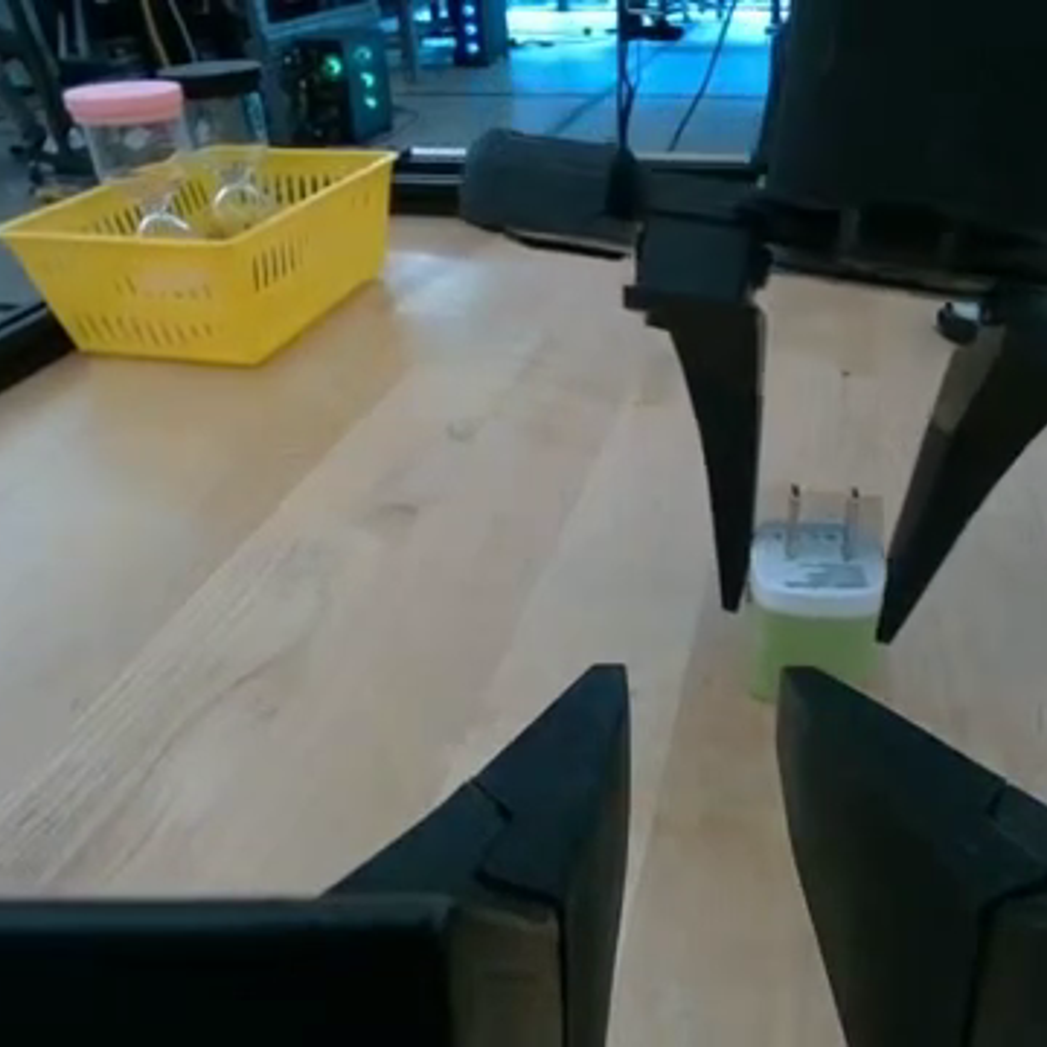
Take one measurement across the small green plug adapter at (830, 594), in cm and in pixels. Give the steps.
Actual span ≈ 2.8 cm
Opposite edges: (751, 594), (882, 594)
Apparent span = 882 - 751 = 131 px
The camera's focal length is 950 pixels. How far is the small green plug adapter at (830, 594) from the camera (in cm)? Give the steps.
Distance = focal length × actual span / apparent span = 950 × 2.8 / 131 = 20.3 cm
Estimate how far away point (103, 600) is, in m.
0.264
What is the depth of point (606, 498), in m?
0.300
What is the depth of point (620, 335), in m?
0.409
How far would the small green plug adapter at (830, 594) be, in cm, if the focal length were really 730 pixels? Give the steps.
Distance = focal length × actual span / apparent span = 730 × 2.8 / 131 = 15.6 cm
